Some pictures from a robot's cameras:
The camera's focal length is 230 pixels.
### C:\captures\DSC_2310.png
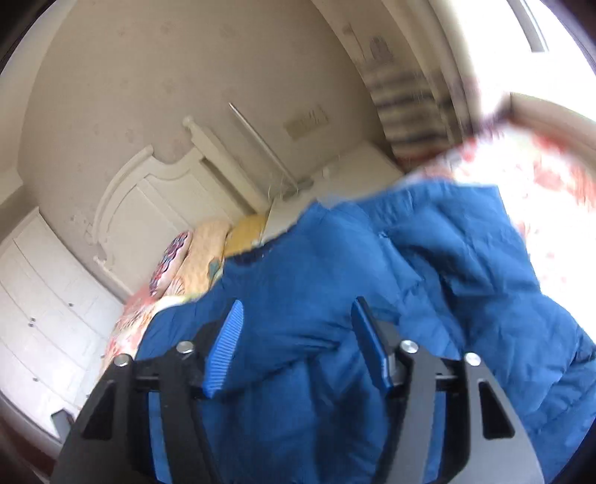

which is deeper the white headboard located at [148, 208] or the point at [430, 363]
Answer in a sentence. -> It's the white headboard located at [148, 208].
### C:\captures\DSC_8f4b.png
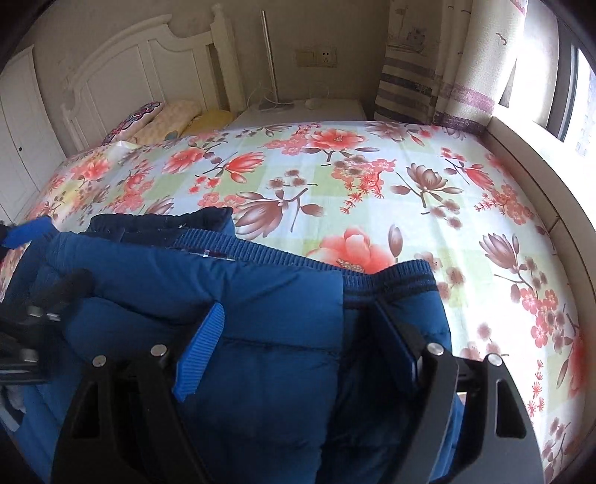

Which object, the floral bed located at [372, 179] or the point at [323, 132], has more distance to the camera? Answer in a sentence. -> My answer is the point at [323, 132].
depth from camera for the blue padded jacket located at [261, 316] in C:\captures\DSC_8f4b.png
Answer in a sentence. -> The camera is 10.7 cm from the blue padded jacket located at [261, 316] in C:\captures\DSC_8f4b.png.
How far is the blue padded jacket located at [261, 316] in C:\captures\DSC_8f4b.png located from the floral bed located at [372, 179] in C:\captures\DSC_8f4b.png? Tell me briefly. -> Looks like 19.5 cm.
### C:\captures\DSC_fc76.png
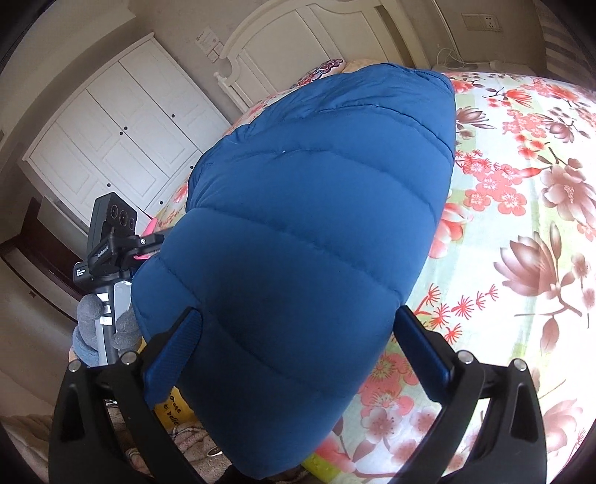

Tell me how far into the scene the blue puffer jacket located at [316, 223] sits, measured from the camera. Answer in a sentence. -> The camera is 11.9 cm from the blue puffer jacket located at [316, 223].
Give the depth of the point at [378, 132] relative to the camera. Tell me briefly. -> 13.8 cm, roughly.
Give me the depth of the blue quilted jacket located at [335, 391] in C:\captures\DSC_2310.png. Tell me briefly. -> 11.8 cm or so.
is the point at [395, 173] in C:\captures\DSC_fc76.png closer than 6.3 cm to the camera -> no
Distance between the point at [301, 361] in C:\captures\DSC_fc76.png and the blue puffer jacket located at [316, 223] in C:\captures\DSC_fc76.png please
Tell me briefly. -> Around 6.9 cm, point to point.
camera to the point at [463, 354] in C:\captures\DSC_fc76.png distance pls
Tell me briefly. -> Maybe 6.7 cm.
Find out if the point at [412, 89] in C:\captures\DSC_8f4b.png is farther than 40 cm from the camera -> yes
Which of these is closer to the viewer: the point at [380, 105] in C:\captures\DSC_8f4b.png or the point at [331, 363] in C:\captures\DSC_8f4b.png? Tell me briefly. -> The point at [331, 363] in C:\captures\DSC_8f4b.png, I think.
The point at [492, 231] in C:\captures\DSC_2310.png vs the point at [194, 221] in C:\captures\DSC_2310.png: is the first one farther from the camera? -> no
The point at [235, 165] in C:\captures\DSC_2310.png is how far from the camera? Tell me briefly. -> 93.3 cm.
